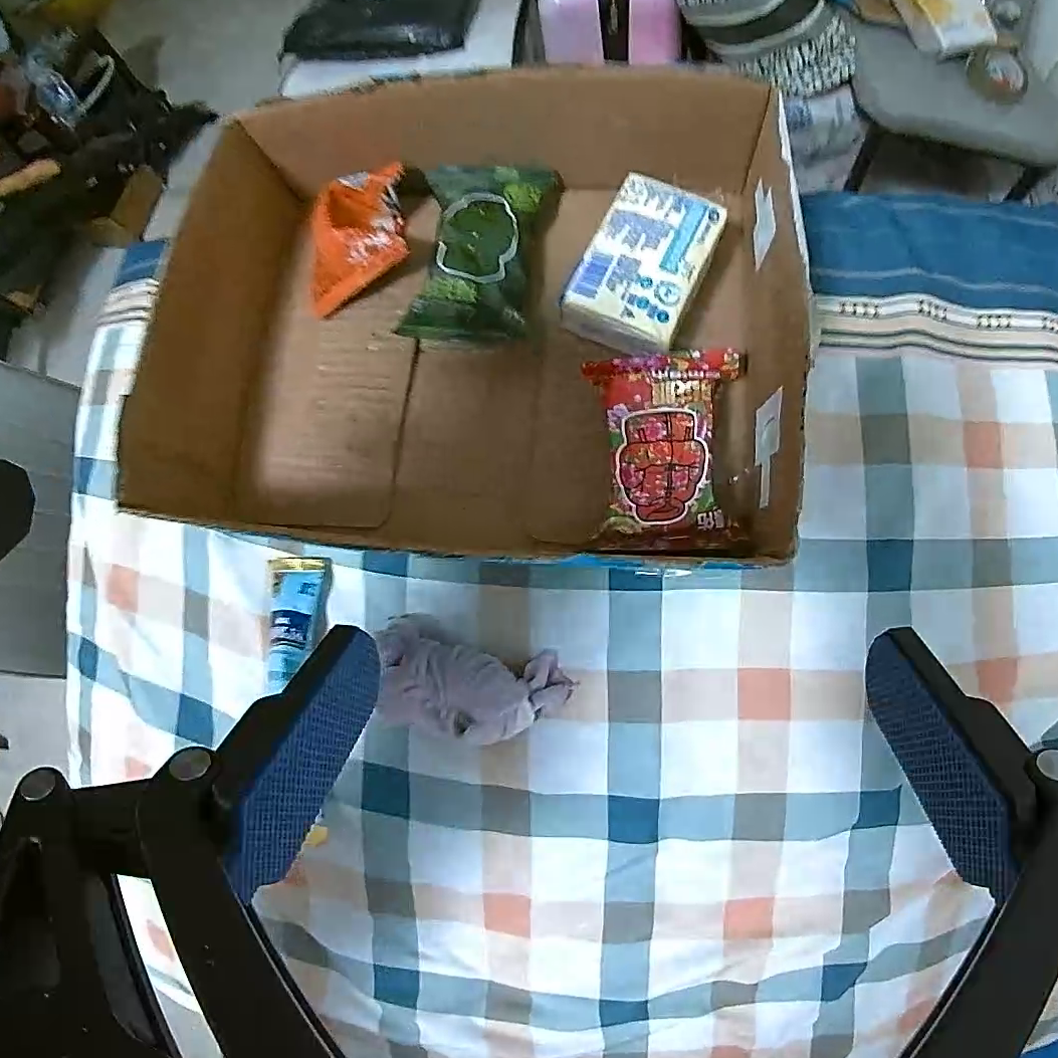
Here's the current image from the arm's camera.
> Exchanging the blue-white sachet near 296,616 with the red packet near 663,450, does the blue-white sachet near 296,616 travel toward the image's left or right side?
right
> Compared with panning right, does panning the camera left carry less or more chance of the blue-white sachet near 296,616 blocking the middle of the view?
more
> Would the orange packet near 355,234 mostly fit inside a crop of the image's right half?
no
